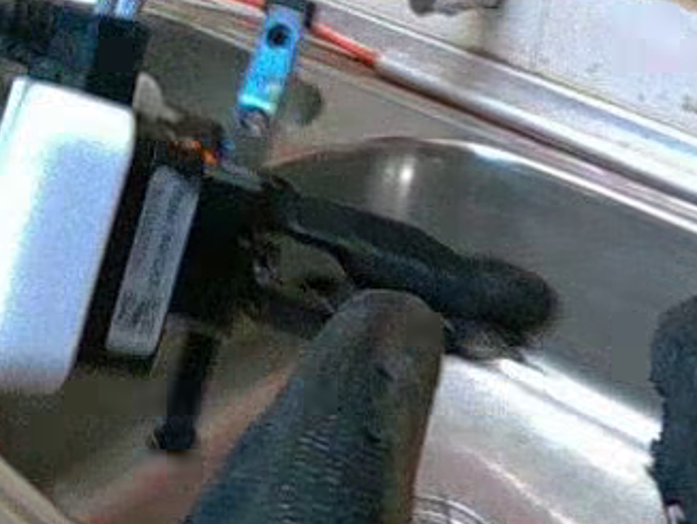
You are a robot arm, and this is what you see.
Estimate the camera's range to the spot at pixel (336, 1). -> roughly 72.4 cm
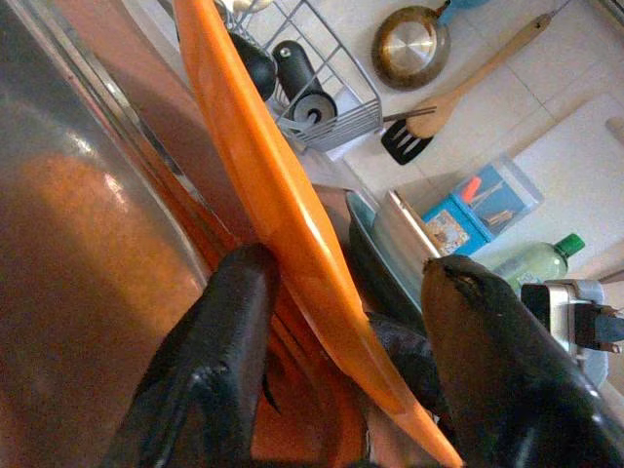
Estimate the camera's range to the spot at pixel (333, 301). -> roughly 8.8 cm
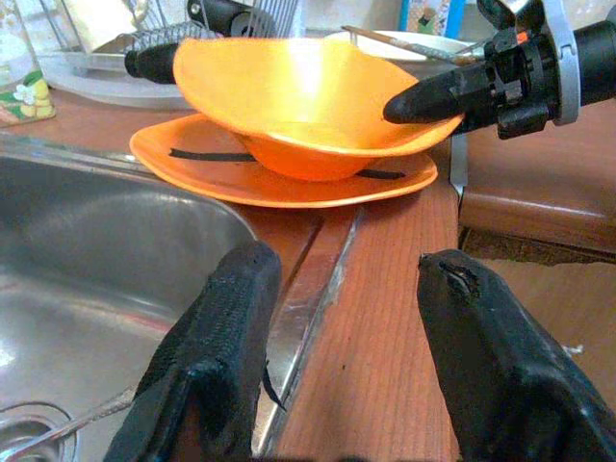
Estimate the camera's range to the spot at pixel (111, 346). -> roughly 36.3 cm
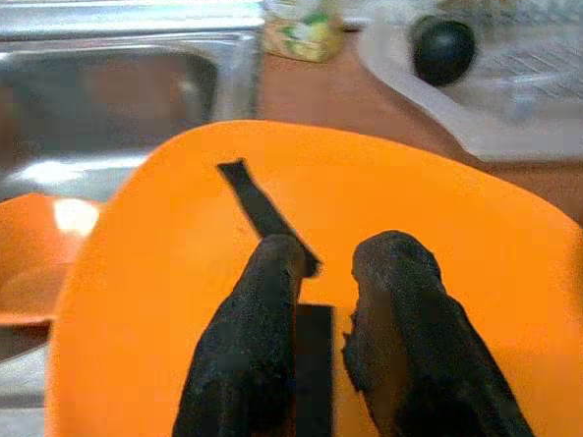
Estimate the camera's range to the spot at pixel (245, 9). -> roughly 45.1 cm
